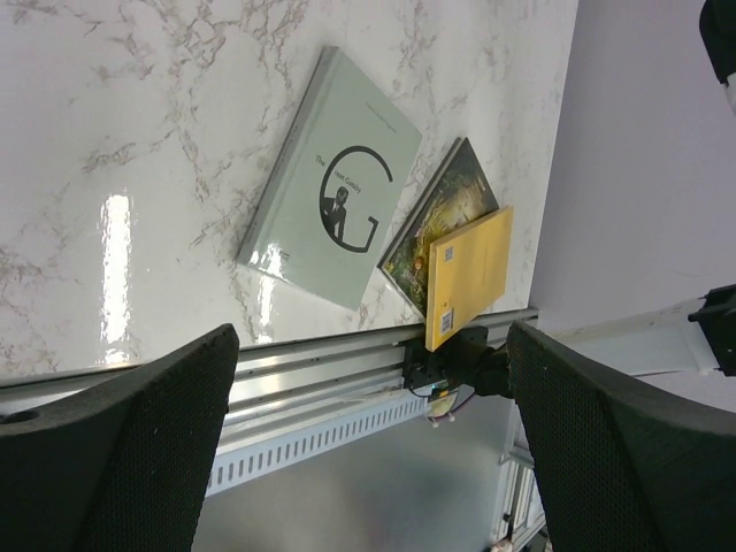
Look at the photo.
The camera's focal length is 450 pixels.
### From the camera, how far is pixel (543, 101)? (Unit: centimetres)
Depth: 75.2 cm.

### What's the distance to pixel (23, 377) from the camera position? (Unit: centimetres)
It's roughly 30.0 cm from the lens.

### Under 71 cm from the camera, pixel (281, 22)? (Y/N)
Y.

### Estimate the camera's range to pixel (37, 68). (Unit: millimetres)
Pixel (37, 68) sits about 275 mm away.

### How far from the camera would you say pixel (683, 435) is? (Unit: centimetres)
Pixel (683, 435) sits about 6.4 cm away.

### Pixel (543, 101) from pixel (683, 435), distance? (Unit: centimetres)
approx 79.4 cm

